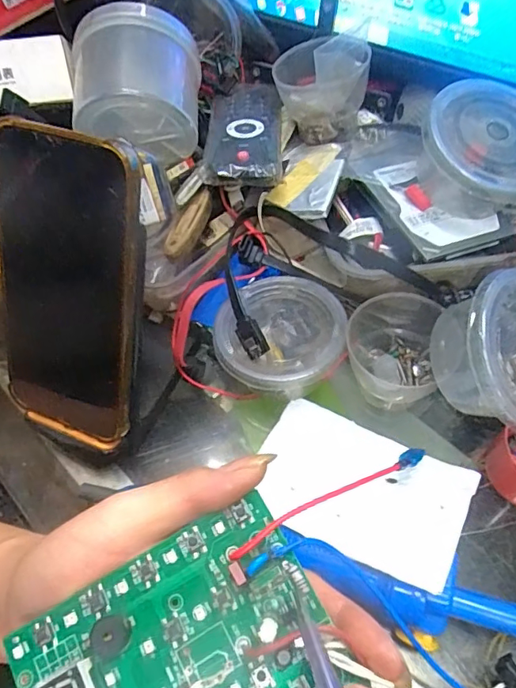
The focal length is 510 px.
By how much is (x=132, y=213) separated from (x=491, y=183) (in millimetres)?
192

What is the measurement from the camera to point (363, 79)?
0.328m

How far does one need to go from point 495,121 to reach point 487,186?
4.5 cm

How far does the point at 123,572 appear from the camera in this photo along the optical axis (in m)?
0.204

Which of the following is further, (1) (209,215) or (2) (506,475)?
(1) (209,215)

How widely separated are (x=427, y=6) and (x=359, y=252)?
0.509 feet

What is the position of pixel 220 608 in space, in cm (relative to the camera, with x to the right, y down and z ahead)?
(-1.5, 10.3, 19.6)

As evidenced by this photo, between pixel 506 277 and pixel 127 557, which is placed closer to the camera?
pixel 127 557

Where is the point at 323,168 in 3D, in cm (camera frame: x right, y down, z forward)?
(4.4, -11.8, 34.0)

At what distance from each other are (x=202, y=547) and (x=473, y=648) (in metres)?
0.144

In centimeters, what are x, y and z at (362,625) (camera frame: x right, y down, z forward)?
(3.9, 10.5, 19.0)

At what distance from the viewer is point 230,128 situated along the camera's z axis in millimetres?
341

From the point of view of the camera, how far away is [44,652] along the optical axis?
0.192 meters

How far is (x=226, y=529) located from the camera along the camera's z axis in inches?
8.17

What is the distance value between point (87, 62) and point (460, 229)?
0.262 metres

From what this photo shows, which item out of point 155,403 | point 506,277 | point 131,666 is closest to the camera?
point 131,666

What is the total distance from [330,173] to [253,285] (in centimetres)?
9.3

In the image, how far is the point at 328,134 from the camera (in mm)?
353

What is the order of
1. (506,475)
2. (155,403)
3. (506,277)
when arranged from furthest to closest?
(155,403) > (506,475) > (506,277)

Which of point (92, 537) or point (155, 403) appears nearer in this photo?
point (92, 537)

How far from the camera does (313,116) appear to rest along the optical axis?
347mm

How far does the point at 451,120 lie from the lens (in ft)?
0.943

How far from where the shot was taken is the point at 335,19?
34.9 centimetres
